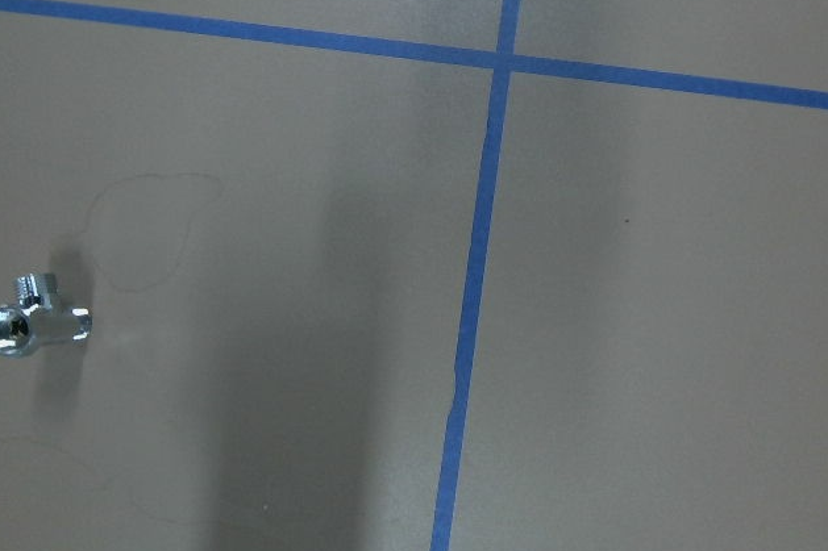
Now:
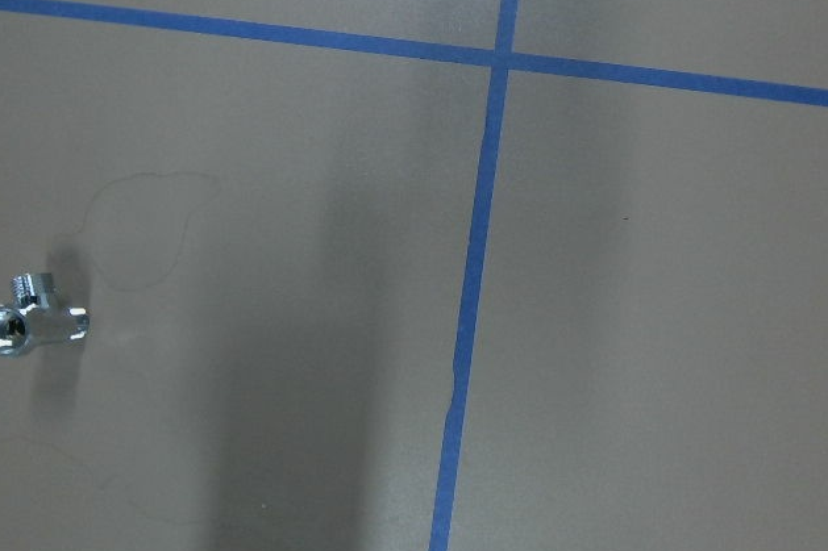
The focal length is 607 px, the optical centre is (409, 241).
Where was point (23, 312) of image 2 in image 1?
[26, 312]
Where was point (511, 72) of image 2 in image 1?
[512, 74]
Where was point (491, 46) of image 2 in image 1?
[493, 48]
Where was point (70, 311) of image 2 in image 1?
[73, 311]
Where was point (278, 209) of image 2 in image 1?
[280, 211]
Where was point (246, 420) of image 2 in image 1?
[248, 420]
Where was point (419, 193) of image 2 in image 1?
[420, 195]
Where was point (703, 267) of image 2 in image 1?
[704, 269]
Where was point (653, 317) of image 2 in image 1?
[654, 319]
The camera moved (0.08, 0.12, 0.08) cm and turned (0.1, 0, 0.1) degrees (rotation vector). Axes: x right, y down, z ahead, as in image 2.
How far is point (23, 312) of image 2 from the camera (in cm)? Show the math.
Match in image 1: (26, 312)
Lens distortion: small
With the camera's turn undone = (26, 312) rotated by (-0.1, 0, -0.1) degrees = (26, 314)
Shift in x = 26 - 23 = 3 px, too small to triangulate
Depth by eye ≈ 30.0 cm
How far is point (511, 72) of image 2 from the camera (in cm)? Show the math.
Match in image 1: (512, 74)
Lens distortion: small
With the camera's turn undone = (512, 74) rotated by (-0.1, 0, -0.1) degrees = (512, 75)
Shift in y = 75 - 72 = 3 px, too small to triangulate
Depth by eye ≈ 35.5 cm
